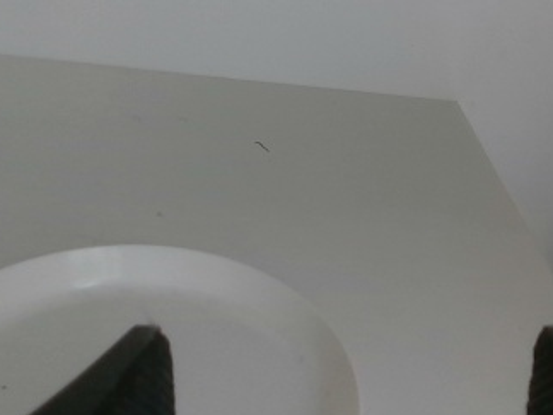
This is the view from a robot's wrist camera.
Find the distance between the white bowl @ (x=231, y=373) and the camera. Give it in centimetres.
It's about 34.7 centimetres away.
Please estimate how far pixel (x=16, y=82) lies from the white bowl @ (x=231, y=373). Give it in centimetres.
Around 33.2 centimetres.
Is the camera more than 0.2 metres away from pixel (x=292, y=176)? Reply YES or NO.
YES
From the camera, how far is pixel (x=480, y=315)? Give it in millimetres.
I'd say 403 millimetres.
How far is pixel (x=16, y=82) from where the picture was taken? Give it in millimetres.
Close to 579 millimetres.
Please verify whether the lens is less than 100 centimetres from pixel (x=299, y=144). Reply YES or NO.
YES
